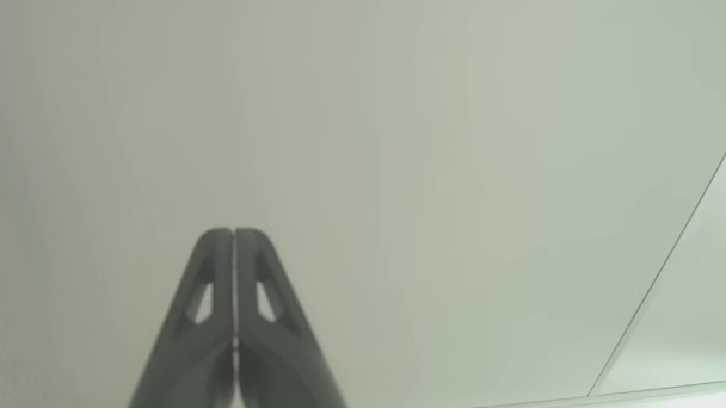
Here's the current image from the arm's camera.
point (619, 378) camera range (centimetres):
131
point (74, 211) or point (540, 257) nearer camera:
point (74, 211)
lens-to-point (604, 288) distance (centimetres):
110
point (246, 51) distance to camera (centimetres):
66
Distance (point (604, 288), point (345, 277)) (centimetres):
46
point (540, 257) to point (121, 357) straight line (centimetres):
72
